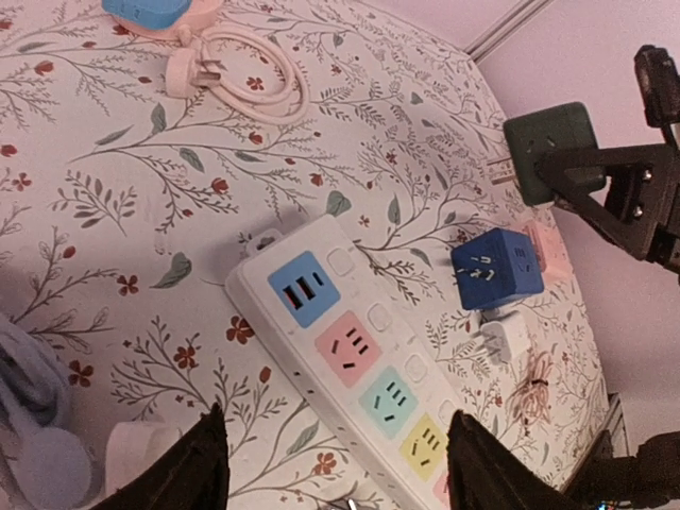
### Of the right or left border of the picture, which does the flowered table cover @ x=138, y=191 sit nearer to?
Left.

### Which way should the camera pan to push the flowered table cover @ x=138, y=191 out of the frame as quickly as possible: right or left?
Right.

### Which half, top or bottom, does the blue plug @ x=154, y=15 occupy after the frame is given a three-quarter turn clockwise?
Bottom.

